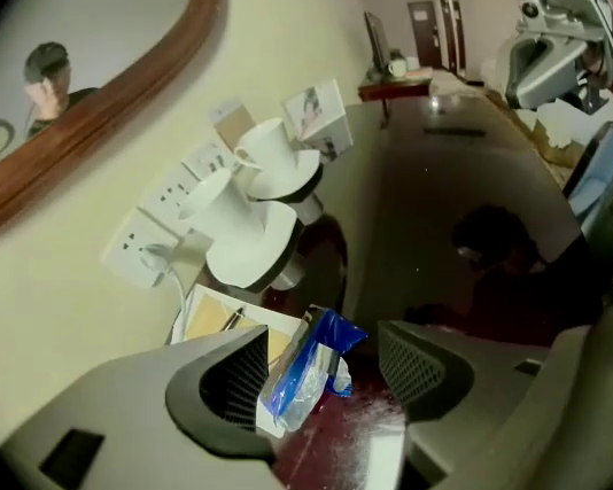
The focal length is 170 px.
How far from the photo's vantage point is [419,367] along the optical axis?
0.066 meters

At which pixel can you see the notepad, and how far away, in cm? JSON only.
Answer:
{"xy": [218, 320], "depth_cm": 19.7}

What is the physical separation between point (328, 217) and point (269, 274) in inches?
4.05

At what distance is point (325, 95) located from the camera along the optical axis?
1.194 ft

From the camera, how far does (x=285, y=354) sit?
123mm

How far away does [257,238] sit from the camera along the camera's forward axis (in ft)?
0.749

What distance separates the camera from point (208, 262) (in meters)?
0.250

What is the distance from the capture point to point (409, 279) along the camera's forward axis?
0.453ft

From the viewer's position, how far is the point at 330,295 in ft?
0.533

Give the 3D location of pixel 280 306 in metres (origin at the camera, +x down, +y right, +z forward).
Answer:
(0.065, -0.027, 0.177)

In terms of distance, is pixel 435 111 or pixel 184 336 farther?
pixel 435 111

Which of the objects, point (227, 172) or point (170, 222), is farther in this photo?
point (170, 222)

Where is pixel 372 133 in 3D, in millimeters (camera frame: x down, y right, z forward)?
(-230, 132, 301)

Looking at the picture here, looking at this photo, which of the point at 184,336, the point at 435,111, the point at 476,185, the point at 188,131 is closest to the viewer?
the point at 476,185

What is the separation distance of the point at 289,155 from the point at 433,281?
281 mm

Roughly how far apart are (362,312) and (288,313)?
0.238ft

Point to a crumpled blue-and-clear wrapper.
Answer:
[302, 375]

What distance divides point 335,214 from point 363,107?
1.434ft

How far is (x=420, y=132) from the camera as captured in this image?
246 millimetres
